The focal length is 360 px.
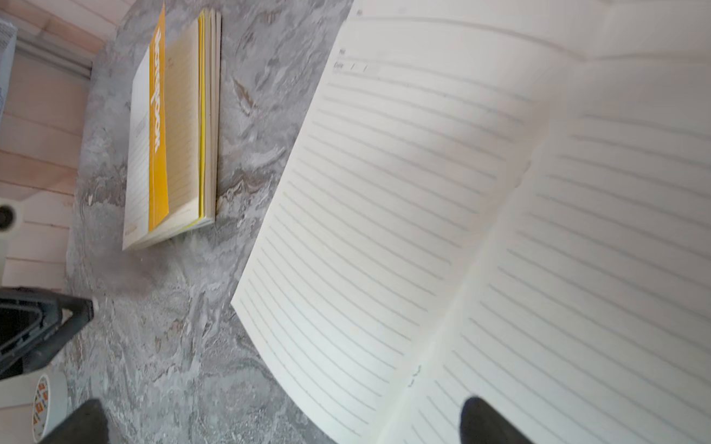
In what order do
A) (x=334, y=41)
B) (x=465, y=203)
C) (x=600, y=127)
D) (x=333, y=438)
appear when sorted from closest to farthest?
1. (x=600, y=127)
2. (x=465, y=203)
3. (x=333, y=438)
4. (x=334, y=41)

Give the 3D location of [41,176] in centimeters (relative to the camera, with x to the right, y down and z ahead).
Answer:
(-62.2, -8.4, 61.7)

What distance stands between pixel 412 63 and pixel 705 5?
112 mm

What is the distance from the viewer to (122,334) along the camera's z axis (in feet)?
1.302

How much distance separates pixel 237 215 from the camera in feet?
0.983

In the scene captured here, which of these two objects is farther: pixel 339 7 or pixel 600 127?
pixel 339 7

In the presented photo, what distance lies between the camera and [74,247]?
55.8cm

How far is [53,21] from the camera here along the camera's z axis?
0.616 metres

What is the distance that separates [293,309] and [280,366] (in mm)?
38

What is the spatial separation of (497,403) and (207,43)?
36.2 cm

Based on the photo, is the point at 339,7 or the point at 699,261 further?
the point at 339,7

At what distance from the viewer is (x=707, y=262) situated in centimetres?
14.6

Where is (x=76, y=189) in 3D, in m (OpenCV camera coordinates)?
(-0.528, -0.057, 0.601)

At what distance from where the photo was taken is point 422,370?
19.3 cm

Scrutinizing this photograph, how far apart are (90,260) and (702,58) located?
0.648 metres

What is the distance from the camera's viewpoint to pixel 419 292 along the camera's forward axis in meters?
0.199

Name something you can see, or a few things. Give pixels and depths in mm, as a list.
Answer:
- yellow-and-white notebook [175,130]: 334 mm

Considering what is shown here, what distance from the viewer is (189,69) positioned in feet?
1.115
